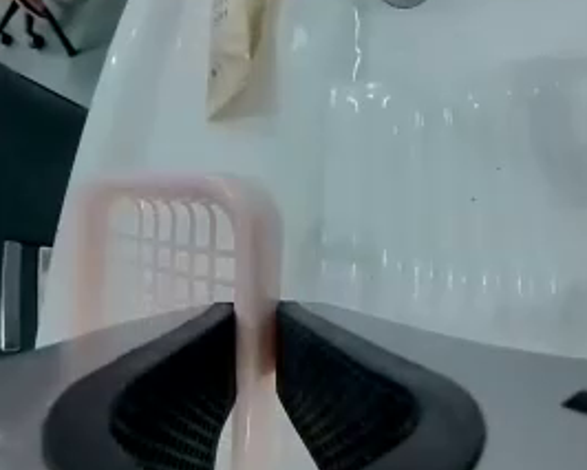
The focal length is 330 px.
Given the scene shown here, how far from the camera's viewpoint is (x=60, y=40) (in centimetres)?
86.3

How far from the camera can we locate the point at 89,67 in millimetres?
904

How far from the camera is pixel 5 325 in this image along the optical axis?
0.760 ft

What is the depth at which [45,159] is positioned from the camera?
287 mm

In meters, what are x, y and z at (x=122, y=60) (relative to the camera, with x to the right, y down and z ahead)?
(-0.104, -0.103, 0.167)

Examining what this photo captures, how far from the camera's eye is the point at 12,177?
0.812 ft

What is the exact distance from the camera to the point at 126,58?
16.8cm

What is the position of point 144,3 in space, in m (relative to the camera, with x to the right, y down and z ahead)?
(-0.098, -0.151, 0.171)

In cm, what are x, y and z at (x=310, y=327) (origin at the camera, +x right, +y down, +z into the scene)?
(0.5, 2.7, 10.0)

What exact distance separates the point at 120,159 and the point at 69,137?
23.4 centimetres

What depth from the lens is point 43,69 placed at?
95.9 cm

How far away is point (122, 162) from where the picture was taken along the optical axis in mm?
167

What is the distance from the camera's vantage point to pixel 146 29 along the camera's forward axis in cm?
17.2
